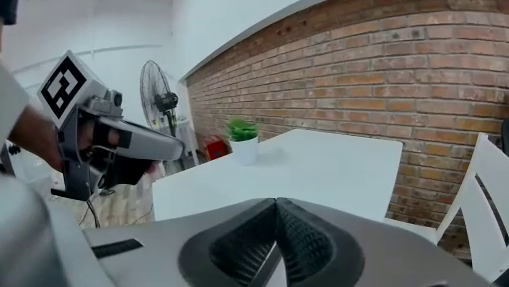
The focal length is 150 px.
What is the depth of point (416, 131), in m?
0.503
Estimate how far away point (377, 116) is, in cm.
61.2
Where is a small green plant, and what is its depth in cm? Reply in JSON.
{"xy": [240, 130], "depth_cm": 50.6}
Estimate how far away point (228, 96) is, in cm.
148.9
